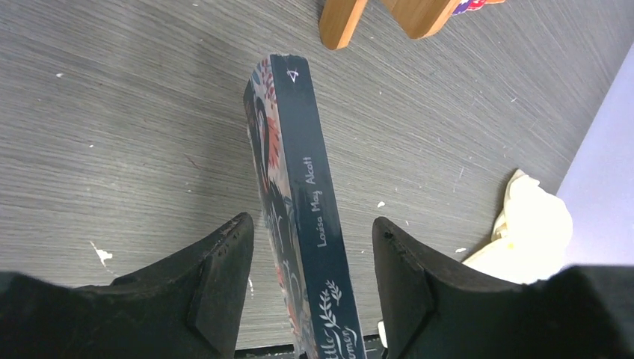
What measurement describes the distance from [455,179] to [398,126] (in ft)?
0.51

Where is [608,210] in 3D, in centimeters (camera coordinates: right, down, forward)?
(58.0, 5.8, 63.6)

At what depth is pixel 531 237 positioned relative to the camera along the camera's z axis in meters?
0.56

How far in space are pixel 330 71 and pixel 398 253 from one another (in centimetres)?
23.1

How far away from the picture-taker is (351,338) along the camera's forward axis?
142 millimetres

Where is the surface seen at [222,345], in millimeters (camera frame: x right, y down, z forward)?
(-29, 51, 99)

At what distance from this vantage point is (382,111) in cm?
34.2

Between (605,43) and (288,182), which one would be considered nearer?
(288,182)

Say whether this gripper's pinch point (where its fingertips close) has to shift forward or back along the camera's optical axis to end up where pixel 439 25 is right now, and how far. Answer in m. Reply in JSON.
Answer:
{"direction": "forward", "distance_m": 0.036}

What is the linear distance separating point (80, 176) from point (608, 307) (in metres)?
0.26

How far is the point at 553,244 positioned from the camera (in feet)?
1.94

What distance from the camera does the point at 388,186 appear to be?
15.22 inches

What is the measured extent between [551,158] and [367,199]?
46.4 cm

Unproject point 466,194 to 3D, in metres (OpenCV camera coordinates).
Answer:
(0.227, 0.020, 0.489)

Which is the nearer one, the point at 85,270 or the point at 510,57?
the point at 85,270

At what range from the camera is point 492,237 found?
577mm

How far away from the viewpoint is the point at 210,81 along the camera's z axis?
9.45 inches

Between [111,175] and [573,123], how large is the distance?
75.5 cm

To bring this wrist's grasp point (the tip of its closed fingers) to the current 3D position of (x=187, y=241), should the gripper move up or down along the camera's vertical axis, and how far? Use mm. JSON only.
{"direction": "down", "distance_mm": 32}

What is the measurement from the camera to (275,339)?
0.37m

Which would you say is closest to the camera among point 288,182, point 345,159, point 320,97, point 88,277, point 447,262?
point 447,262

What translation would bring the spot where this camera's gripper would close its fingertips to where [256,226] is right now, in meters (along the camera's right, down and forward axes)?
(-0.054, 0.025, 0.156)

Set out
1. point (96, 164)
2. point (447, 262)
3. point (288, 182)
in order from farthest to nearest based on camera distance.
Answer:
point (96, 164)
point (288, 182)
point (447, 262)

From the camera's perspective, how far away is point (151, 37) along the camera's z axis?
0.694 ft

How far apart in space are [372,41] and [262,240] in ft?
0.72

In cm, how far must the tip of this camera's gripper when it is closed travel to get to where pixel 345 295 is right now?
3.7

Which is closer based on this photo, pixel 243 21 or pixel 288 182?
pixel 288 182
